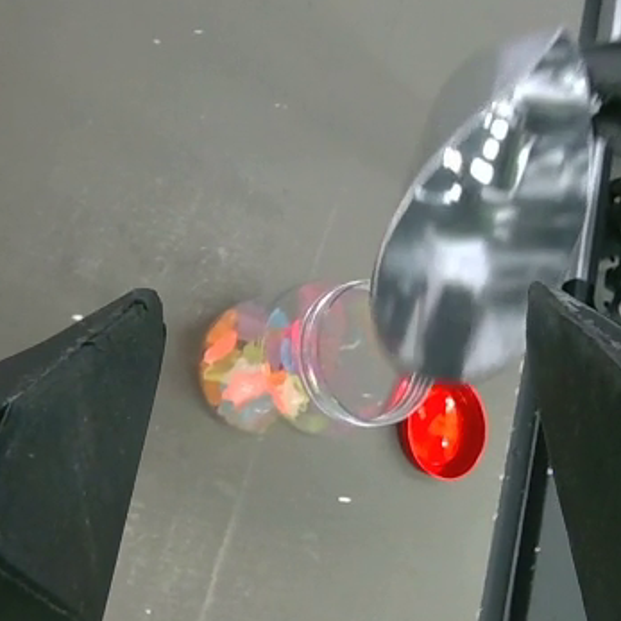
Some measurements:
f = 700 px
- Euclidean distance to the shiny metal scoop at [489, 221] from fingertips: 6 cm
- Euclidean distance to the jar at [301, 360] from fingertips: 16 cm
